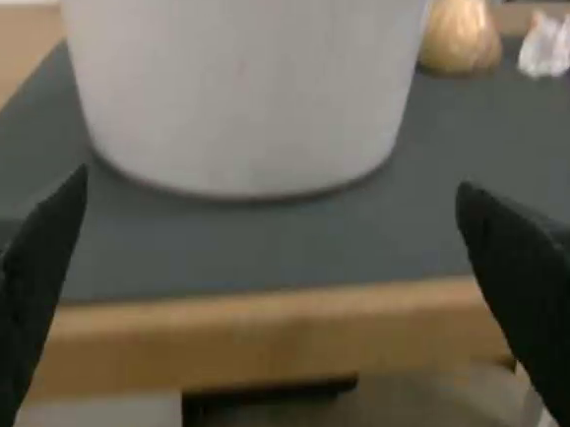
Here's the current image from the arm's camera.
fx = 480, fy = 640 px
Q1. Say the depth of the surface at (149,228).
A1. The camera is 0.215 m from the surface at (149,228).

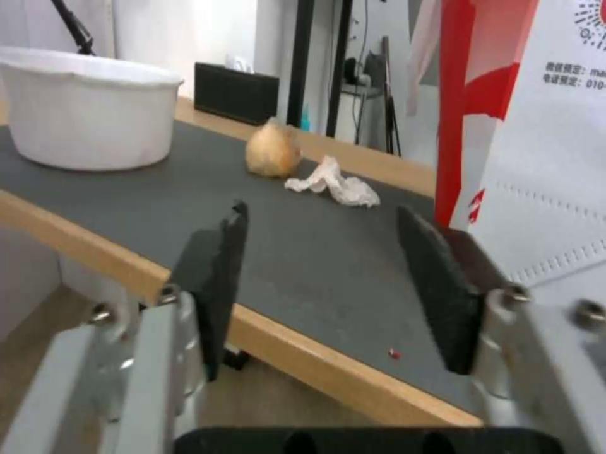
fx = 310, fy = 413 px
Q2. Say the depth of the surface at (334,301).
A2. The camera is 0.277 m from the surface at (334,301).

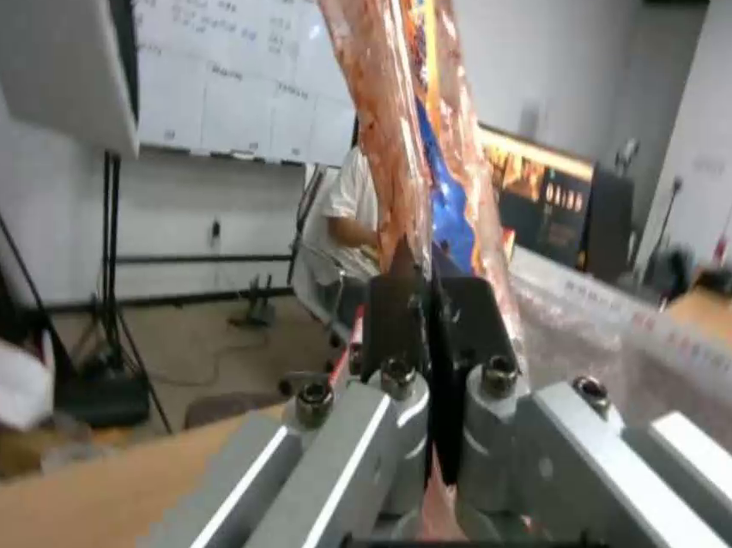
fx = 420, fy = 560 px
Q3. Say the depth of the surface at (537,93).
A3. The camera is 4.204 m from the surface at (537,93).

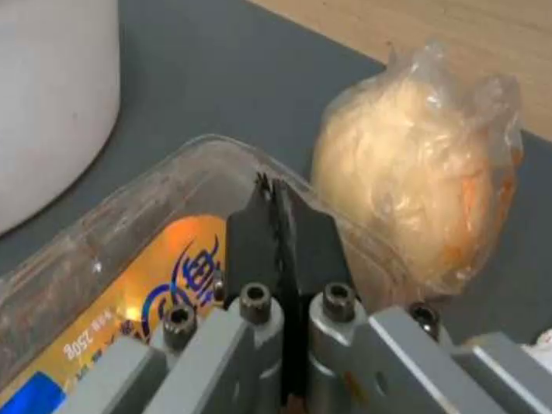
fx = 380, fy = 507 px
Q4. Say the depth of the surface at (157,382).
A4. The camera is 0.076 m from the surface at (157,382).

